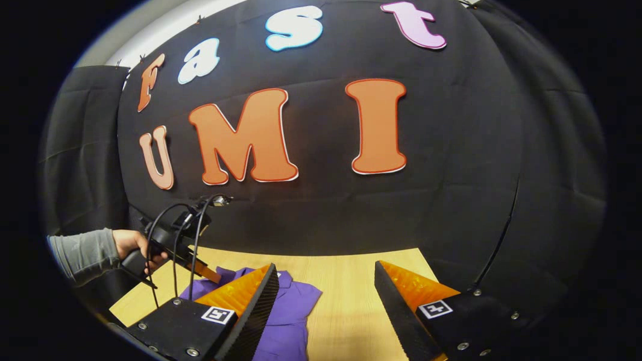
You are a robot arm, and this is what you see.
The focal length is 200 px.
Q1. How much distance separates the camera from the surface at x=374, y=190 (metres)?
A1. 0.560

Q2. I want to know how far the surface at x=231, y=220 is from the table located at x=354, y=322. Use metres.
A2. 0.576

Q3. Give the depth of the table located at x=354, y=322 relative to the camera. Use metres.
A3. 0.363

